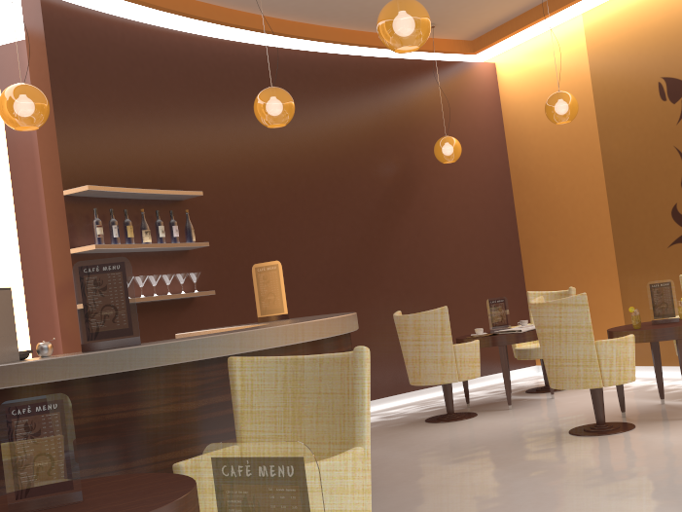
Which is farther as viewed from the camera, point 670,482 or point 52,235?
point 52,235

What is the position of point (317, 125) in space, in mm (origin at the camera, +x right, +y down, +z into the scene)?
(-238, -1357, 9004)

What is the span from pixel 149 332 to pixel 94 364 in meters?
3.53

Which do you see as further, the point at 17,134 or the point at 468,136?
the point at 468,136

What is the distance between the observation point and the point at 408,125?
9.69 meters

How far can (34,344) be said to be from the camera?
770 centimetres

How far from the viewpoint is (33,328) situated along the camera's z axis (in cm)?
770

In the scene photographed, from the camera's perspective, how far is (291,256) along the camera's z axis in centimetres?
859

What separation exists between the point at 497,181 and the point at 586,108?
4.93 ft

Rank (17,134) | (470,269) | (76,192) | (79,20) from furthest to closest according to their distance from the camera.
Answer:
1. (470,269)
2. (17,134)
3. (79,20)
4. (76,192)

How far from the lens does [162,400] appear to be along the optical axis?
386 cm

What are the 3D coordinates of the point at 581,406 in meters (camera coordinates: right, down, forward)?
(2.08, 1.30, 7.36)

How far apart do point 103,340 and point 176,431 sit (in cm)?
54

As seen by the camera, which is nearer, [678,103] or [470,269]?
[678,103]

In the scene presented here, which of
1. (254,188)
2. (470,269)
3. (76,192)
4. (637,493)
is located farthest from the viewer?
(470,269)

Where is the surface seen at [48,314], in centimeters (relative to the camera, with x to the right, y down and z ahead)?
(-253, 51, 765)

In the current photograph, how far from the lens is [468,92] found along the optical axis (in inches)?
401

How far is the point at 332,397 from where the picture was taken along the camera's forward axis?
331 cm

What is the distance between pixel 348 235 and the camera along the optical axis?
29.8ft

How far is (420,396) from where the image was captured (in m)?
9.49

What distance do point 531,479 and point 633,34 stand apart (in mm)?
5290

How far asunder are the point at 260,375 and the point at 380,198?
6.08 m

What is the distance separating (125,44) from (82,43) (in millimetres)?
468
